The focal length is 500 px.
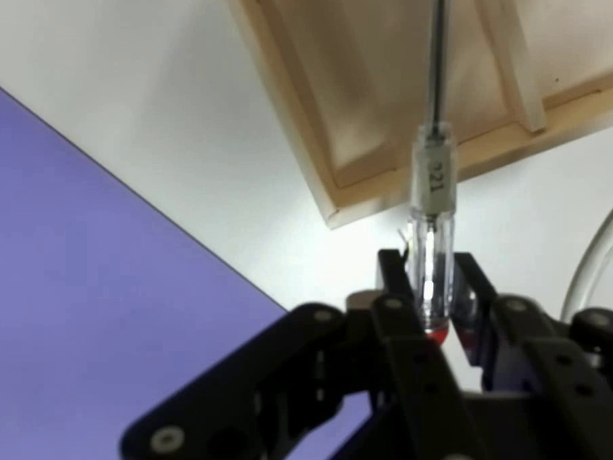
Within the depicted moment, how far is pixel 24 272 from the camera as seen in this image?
0.250 metres

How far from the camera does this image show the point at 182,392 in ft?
0.314

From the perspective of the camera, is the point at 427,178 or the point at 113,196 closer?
the point at 427,178

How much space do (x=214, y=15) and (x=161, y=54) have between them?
0.090ft

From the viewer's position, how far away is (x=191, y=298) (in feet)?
0.815

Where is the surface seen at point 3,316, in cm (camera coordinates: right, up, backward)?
(-15.1, -4.3, -26.0)

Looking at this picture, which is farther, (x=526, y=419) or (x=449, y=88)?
(x=449, y=88)

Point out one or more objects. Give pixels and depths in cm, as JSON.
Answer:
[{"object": "screwdriver", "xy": [434, 176], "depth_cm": 15.5}, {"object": "divider", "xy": [514, 72], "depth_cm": 18.6}]

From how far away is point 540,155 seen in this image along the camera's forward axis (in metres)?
0.210

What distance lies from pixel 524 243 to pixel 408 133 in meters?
0.077

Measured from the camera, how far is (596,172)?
21.0 centimetres

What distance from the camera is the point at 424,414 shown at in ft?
0.261

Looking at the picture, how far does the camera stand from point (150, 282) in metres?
0.247

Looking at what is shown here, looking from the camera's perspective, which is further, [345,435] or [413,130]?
[345,435]

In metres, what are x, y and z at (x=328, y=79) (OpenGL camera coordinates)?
(0.009, 0.062, -0.202)

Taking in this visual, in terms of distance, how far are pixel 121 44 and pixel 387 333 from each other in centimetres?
16.8

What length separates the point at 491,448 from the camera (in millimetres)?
82

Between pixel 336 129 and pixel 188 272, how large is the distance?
0.099m
